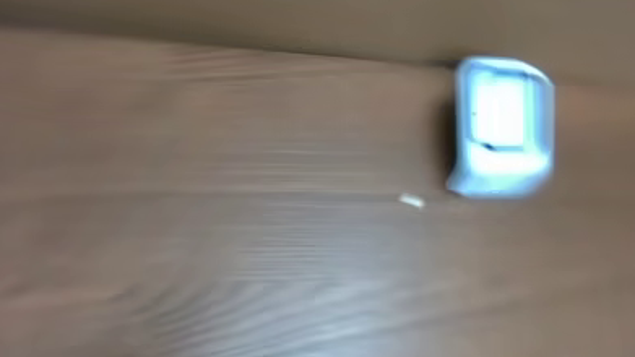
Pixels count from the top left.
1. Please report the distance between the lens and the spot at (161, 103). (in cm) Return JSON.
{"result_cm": 54.9}
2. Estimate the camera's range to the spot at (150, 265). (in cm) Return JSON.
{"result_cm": 48.4}
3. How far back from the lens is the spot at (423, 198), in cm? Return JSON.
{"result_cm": 55.5}
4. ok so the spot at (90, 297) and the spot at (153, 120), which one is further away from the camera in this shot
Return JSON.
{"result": "spot at (153, 120)"}
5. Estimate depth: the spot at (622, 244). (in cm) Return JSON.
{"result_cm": 57.5}
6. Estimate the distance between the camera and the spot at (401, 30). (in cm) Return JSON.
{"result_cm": 58.0}
